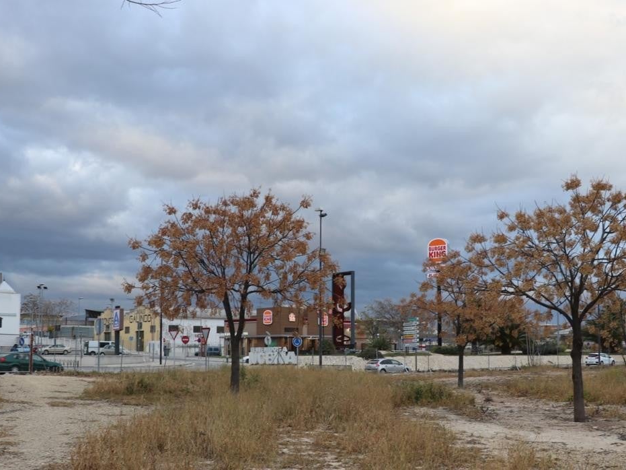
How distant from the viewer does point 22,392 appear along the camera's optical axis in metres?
25.2

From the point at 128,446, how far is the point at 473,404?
14.4 m

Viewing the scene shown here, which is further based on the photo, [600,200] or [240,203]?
[240,203]

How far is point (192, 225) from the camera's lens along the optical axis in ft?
72.3

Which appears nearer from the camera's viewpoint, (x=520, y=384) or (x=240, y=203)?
(x=240, y=203)

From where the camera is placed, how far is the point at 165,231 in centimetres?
2197

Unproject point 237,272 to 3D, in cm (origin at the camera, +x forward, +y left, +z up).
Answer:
(2170, 231, -114)

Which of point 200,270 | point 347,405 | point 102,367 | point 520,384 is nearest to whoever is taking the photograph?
point 347,405

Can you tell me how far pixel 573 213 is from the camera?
1779 centimetres

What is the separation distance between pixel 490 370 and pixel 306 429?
3735cm

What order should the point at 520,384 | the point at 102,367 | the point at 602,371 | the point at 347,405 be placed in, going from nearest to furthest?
the point at 347,405 < the point at 520,384 < the point at 602,371 < the point at 102,367

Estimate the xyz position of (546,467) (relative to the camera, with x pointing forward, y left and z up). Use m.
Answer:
(9.90, -3.29, -3.28)

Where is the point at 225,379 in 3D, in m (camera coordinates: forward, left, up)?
(27.47, 3.37, -5.57)

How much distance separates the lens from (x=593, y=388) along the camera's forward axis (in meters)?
24.1

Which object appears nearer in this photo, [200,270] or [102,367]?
[200,270]

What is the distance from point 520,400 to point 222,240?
11.9 metres

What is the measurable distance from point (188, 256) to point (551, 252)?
10555 mm

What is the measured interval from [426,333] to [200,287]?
763 inches

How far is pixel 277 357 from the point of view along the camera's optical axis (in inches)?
1926

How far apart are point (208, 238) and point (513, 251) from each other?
926cm

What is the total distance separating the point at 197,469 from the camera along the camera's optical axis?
9.97 m

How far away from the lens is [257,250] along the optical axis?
22257 millimetres

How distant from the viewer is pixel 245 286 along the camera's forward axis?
21.7 metres
